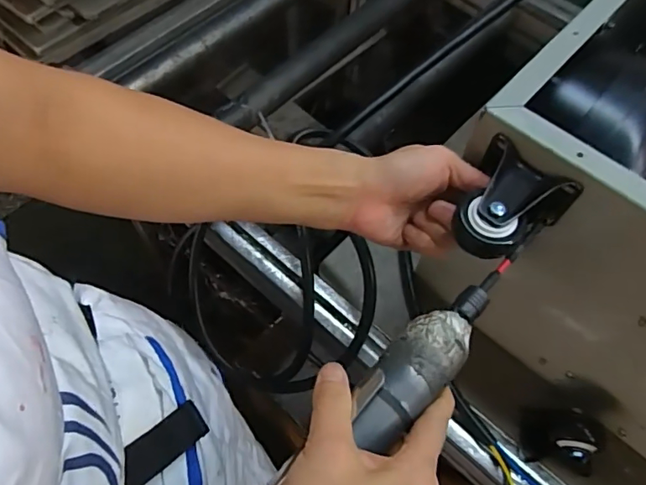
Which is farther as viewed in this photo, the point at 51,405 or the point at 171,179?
the point at 171,179

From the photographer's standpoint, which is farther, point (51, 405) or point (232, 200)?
point (232, 200)

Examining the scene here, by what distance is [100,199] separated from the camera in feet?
1.10

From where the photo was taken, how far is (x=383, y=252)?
61.5 centimetres

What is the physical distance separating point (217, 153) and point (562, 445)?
1.297ft

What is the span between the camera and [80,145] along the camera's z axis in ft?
1.02

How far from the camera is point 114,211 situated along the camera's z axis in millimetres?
349

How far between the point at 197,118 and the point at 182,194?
2.18 inches

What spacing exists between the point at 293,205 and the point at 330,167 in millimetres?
38

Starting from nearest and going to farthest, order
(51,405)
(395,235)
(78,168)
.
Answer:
1. (51,405)
2. (78,168)
3. (395,235)

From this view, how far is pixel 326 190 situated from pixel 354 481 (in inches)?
7.44

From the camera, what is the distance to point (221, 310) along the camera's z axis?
3.098 ft

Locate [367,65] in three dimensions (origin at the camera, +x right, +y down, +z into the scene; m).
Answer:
(0.110, -0.434, 1.274)

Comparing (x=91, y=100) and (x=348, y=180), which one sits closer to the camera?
(x=91, y=100)

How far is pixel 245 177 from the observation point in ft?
1.14

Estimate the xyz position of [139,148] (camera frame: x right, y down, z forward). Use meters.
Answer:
(-0.116, -0.059, 0.329)

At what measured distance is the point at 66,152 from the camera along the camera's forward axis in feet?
1.01

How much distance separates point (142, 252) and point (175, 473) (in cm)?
74.6

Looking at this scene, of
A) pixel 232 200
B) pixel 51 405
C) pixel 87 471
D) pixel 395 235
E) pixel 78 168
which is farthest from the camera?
pixel 395 235

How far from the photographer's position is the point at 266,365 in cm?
93.5

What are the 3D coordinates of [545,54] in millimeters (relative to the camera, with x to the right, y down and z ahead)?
(166, -140, 386)

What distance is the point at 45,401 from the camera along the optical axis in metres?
0.20

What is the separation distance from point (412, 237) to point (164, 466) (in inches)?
8.98
